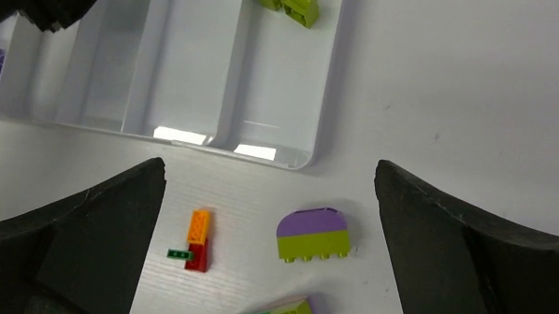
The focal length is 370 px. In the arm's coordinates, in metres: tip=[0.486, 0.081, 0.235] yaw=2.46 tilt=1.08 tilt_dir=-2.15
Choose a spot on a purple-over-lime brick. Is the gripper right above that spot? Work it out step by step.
Purple-over-lime brick: pixel (318, 220)
Where the gripper would land: (318, 183)
Offset right in the picture ≈ 0.002 m
Offset up in the picture ≈ -0.033 m
Picture right, in the arm's axes = (cos(yaw), sin(yaw)) = (cos(2.46), sin(2.46)) = (-0.777, 0.630)
Picture up, in the arm's axes = (-sin(yaw), cos(yaw)) = (-0.630, -0.777)
Move = offset right * picture right + offset up * picture up = 0.002 * (-0.777, 0.630) + (-0.033) * (-0.630, -0.777) = (0.019, 0.027) m
Goal = tip + move = (0.486, 0.081) + (0.019, 0.027) = (0.505, 0.108) m
Length of the move = sqrt(0.019^2 + 0.027^2) = 0.033 m
Lined up (within 0.02 m)? 0.033 >= 0.02, so no
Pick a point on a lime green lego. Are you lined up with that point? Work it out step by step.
Lime green lego: pixel (322, 245)
Where the gripper would land: (318, 183)
Offset right in the picture ≈ 0.006 m
Offset up in the picture ≈ -0.055 m
Picture right, in the arm's axes = (cos(yaw), sin(yaw)) = (cos(2.46), sin(2.46)) = (-0.777, 0.630)
Picture up, in the arm's axes = (-sin(yaw), cos(yaw)) = (-0.630, -0.777)
Move = offset right * picture right + offset up * picture up = 0.006 * (-0.777, 0.630) + (-0.055) * (-0.630, -0.777) = (0.030, 0.047) m
Goal = tip + move = (0.486, 0.081) + (0.030, 0.047) = (0.516, 0.128) m
Length of the move = sqrt(0.030^2 + 0.047^2) = 0.056 m
Lined up (within 0.02 m)? 0.056 >= 0.02, so no
